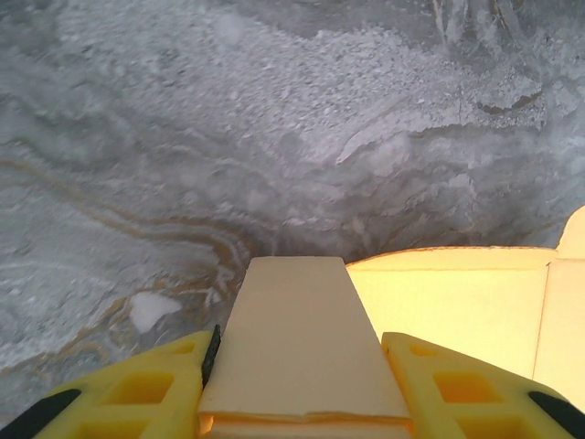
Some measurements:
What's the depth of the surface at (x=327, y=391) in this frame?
roughly 2.7in

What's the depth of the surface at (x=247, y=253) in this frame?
roughly 6.6in

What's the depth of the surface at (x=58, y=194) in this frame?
roughly 5.7in

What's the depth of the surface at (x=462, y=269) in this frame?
roughly 7.0in

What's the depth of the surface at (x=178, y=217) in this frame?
roughly 6.2in

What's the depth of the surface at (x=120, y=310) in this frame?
roughly 6.3in

